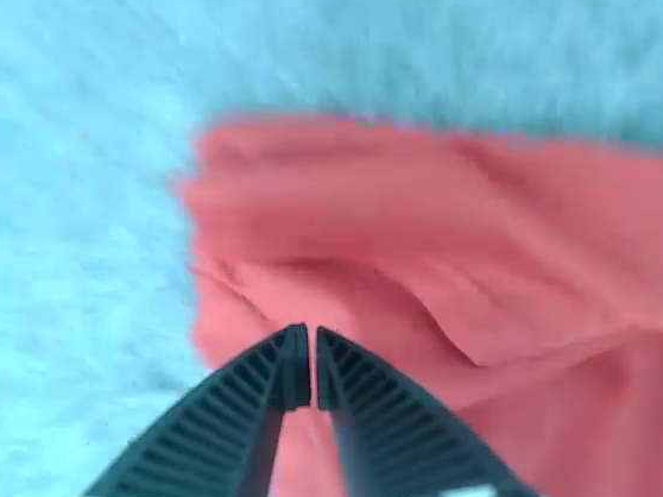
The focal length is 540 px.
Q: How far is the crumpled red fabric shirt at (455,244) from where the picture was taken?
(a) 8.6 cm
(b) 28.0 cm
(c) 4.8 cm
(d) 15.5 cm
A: d
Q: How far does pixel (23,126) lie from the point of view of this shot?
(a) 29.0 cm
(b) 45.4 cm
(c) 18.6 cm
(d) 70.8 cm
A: c
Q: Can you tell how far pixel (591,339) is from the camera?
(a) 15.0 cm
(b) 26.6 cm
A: a
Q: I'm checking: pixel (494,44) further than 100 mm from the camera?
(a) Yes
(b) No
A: a
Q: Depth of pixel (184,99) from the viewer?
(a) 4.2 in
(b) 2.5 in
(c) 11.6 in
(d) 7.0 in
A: d
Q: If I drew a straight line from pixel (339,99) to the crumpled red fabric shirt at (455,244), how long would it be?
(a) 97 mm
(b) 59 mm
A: b
